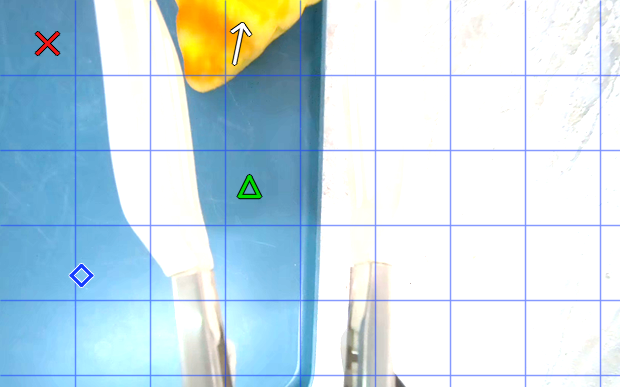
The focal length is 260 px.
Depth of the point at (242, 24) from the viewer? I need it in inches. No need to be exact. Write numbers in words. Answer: Five inches.
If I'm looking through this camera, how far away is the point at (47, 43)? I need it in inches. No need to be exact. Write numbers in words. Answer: Five inches.
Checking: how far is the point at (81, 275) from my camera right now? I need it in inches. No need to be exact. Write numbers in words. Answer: Five inches.
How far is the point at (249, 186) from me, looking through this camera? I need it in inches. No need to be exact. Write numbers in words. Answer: Six inches.
